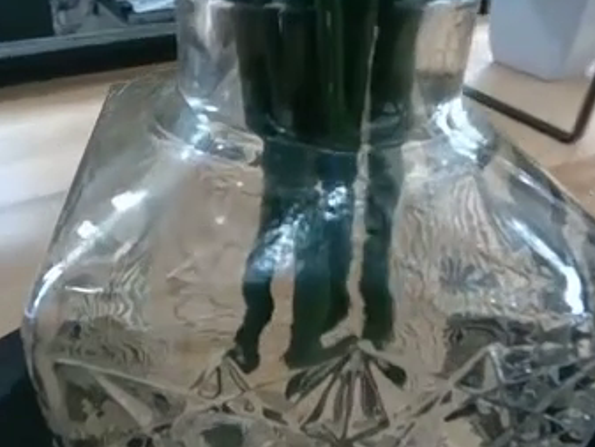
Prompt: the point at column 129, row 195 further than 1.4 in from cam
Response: Yes

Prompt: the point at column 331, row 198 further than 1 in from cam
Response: Yes

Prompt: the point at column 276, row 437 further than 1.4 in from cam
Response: Yes

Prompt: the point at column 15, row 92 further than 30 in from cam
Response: No

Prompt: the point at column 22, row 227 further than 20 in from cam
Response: No

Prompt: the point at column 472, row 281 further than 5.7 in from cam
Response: No

